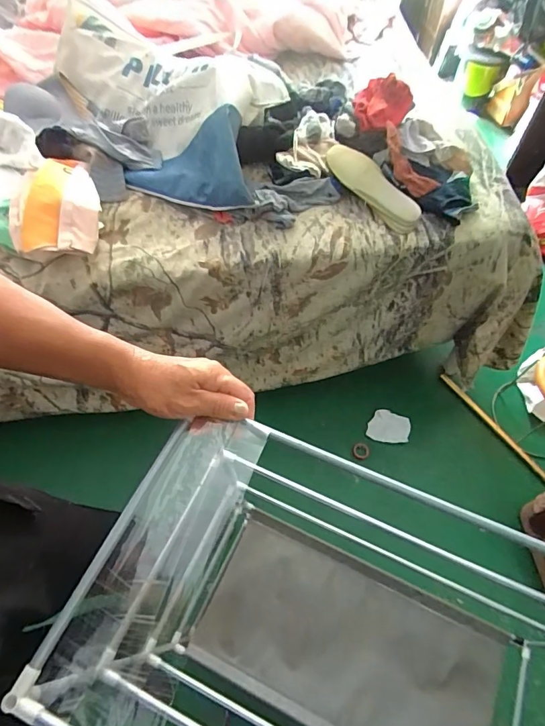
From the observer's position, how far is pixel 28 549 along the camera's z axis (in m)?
0.48

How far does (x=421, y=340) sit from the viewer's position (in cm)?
125.1

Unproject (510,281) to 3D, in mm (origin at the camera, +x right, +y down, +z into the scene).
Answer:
(570, -195, 1030)

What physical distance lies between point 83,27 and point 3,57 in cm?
24.8

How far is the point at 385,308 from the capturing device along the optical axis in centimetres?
105.9

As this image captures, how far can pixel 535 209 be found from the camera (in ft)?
6.08

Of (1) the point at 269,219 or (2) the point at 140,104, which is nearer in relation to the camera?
(1) the point at 269,219

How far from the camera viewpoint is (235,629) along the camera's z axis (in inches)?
31.21

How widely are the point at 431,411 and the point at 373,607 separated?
811mm

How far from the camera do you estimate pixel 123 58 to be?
1006mm

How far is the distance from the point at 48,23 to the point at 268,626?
5.051 ft

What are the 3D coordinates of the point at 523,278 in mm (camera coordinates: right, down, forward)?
(611, -206, 1046)

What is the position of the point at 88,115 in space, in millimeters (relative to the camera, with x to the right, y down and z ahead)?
(-439, -593, 1029)

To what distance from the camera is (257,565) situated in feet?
2.77

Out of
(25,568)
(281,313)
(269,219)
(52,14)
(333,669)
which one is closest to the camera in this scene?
(25,568)

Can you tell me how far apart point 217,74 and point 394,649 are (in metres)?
1.18

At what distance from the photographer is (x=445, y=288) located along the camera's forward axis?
103.9 centimetres

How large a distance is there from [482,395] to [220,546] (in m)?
1.08

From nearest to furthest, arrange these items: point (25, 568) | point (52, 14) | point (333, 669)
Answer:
point (25, 568) → point (333, 669) → point (52, 14)

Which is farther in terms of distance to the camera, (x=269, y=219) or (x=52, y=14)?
(x=52, y=14)

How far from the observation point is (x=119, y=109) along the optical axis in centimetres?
103.6

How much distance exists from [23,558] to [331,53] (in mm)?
1470
